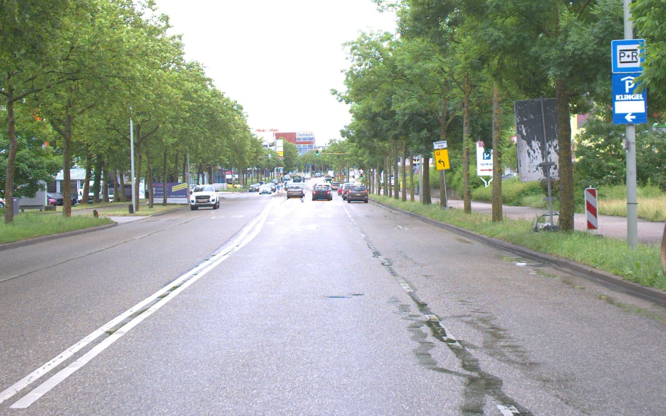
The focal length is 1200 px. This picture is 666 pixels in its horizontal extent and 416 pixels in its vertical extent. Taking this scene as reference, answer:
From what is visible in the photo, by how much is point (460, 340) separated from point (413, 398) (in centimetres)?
325

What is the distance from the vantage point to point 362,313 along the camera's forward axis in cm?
1432

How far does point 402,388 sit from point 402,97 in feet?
182

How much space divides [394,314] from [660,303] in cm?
394

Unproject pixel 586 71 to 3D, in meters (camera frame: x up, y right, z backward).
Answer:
(2.75, 5.15, -24.53)

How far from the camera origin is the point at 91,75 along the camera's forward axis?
1746 inches

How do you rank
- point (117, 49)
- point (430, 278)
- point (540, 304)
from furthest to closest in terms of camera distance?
point (117, 49) → point (430, 278) → point (540, 304)

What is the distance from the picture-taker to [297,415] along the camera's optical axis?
26.1 ft

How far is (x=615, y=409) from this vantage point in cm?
833

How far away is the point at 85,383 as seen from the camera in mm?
9201

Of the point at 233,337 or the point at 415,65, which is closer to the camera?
the point at 233,337

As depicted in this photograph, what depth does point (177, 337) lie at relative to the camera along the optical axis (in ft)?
39.0

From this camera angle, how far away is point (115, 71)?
42.6m

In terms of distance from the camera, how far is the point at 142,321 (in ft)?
43.7

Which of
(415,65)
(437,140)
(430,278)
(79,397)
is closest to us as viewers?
(79,397)

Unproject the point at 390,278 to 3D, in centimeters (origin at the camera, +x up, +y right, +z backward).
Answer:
(-113, 92, -1939)

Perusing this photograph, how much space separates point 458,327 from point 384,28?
1642 inches

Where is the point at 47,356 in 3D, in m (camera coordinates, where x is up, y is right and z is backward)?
(-1.31, -2.52, -10.66)

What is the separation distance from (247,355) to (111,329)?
2.29 metres

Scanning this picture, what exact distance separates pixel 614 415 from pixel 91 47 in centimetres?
3797

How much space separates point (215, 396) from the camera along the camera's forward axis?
8.76m

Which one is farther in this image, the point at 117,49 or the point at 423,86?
the point at 423,86

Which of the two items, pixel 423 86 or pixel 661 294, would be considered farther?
pixel 423 86
